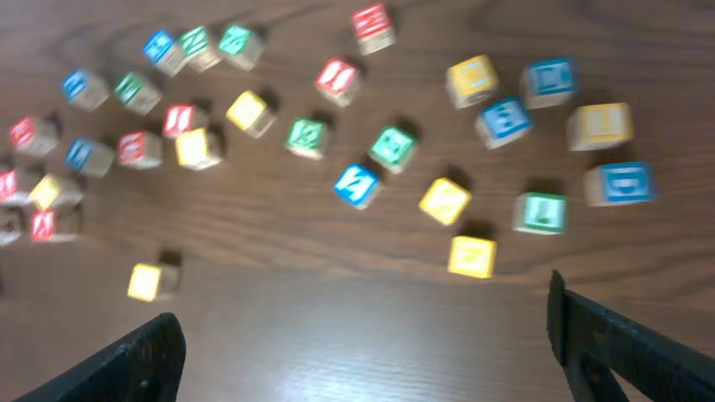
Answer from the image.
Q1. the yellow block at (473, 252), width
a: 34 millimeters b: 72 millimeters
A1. a

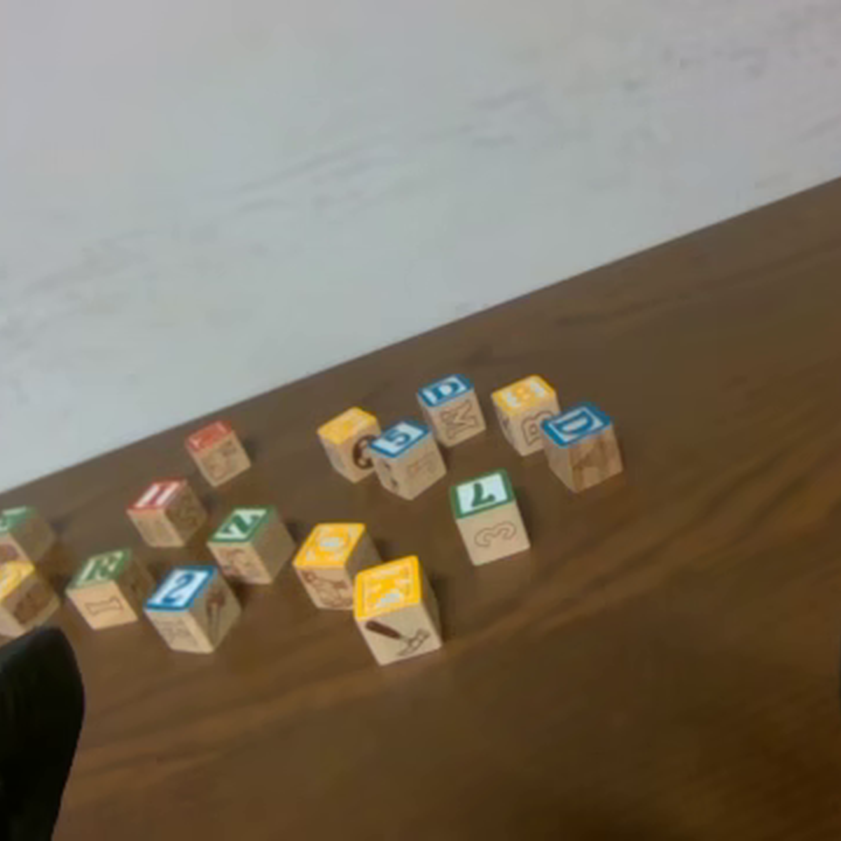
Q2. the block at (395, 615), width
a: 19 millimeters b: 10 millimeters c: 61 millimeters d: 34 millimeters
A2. d

